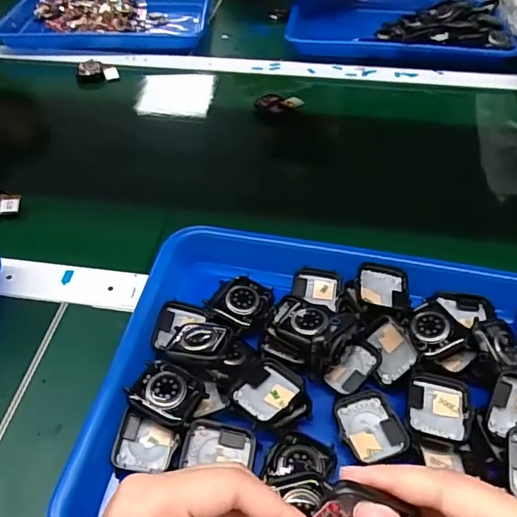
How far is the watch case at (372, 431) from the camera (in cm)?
30.3
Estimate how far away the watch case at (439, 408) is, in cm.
30.3
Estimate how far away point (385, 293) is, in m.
0.349
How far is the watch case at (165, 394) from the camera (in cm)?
30.4
